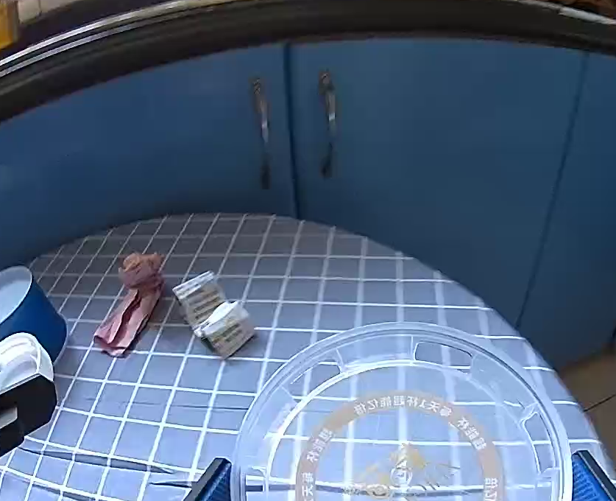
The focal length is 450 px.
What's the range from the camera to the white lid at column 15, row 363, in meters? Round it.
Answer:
0.16 meters
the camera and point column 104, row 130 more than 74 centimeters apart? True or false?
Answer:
false
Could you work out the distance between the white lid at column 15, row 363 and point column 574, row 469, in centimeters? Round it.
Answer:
20 centimeters
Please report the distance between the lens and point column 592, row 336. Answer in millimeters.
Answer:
874 millimeters
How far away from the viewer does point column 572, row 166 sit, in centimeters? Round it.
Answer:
57 centimeters
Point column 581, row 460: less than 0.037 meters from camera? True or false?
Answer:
false
